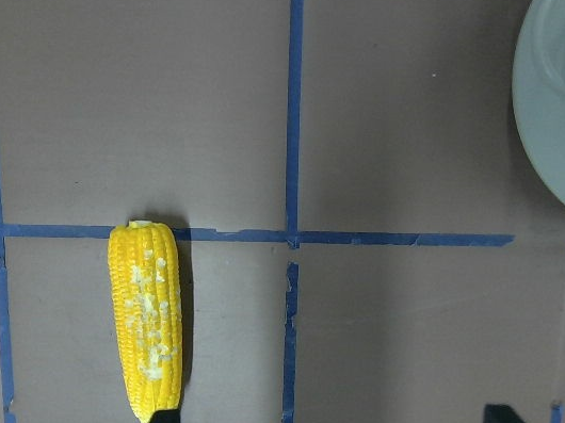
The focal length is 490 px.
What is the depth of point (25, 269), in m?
0.41
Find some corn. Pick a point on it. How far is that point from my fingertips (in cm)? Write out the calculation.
Where the fingertips would meet: at (328, 418), depth ≈ 16.0 cm
Corn: at (143, 253), depth ≈ 36.4 cm
Ahead = object depth - fingertip depth = 36.4 - 16.0 = 20.4 cm
Right of the fingertips ≈ -12.0 cm
Down from the fingertips ≈ -4.9 cm
Total distance = sqrt(ahead^2 + right^2 + down^2) = sqrt(20.4^2 + (-12.0)^2 + (-4.9)^2) = 24.2 cm
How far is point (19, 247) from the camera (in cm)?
40.2
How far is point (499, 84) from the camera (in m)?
0.39
